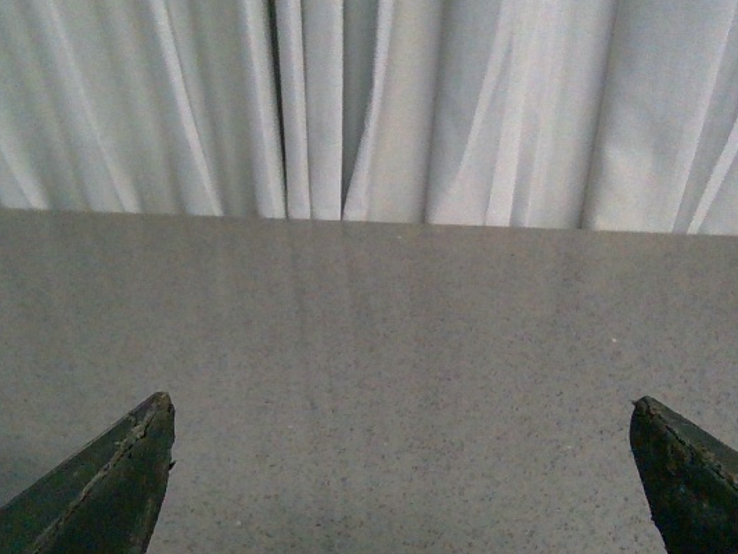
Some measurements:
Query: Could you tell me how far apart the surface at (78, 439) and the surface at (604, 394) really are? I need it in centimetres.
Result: 39.2 cm
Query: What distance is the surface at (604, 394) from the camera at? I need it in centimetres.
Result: 41.9 cm
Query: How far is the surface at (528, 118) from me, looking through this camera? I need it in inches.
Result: 23.1 in
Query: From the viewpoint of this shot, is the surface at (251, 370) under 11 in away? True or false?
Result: false
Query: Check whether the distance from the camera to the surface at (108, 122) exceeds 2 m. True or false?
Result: false
